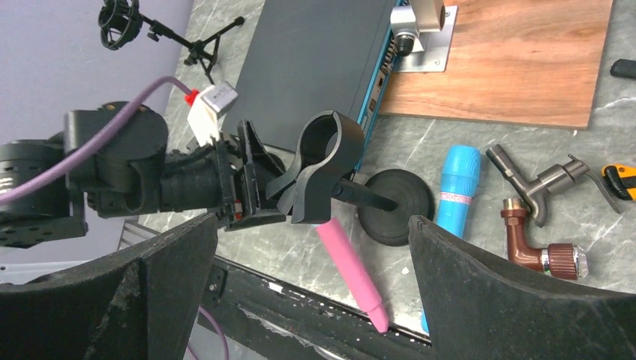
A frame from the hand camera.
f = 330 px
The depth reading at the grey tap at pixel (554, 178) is 35.6 cm.
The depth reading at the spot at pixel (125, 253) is 9.4 cm.
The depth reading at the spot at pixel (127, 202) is 28.8 cm.
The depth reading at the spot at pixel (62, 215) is 25.7 cm.
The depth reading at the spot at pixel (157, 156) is 26.1 cm.
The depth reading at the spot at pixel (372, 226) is 46.7 cm.
